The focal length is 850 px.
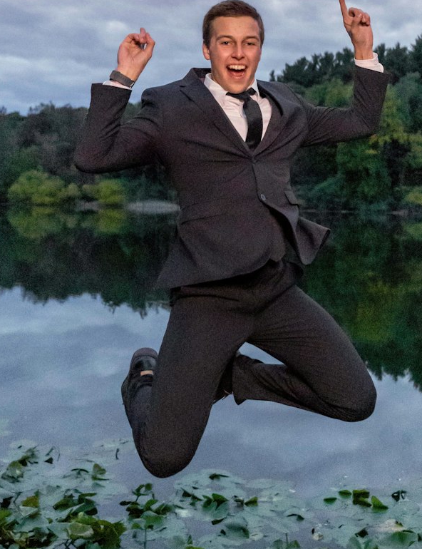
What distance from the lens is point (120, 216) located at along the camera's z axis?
4269cm

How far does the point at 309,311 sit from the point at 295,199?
47 centimetres

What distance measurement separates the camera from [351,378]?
11.7 ft

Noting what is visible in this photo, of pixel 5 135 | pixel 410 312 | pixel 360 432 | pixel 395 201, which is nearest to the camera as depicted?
pixel 360 432

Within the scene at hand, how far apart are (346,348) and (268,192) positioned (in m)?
0.75

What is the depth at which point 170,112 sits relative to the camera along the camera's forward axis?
11.4ft

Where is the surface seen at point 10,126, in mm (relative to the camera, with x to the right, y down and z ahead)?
(-14598, -10769, 62169)

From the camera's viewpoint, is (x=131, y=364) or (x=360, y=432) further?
(x=360, y=432)

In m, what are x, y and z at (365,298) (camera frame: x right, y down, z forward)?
(2.46, 0.38, 13.58)

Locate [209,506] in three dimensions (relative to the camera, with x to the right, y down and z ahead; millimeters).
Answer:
(-10, 1285, 4745)

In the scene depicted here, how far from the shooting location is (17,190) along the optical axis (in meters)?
53.6

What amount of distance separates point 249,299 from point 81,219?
3635 cm

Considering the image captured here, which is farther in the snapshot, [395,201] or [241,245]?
[395,201]

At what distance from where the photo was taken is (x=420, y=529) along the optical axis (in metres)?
4.41

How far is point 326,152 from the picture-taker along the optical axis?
159 feet

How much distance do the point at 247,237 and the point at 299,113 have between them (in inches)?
26.6

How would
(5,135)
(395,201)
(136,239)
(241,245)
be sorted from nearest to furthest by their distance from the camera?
(241,245), (136,239), (395,201), (5,135)

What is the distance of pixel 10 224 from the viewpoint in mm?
33718

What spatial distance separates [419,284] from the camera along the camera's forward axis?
15288 millimetres

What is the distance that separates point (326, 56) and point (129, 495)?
5588cm

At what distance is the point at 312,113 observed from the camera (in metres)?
3.79

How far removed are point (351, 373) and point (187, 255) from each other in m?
0.85

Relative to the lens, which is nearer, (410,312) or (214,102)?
(214,102)
